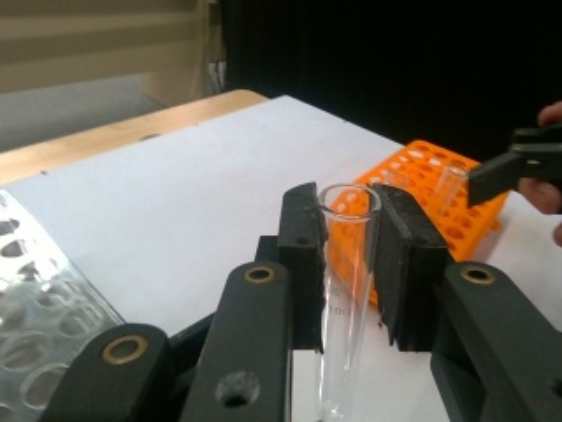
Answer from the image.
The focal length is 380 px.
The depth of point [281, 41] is 142cm.
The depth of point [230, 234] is 36cm.
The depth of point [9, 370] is 17cm.
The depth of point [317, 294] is 8cm.
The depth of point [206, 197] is 41cm.
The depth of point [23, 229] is 24cm.
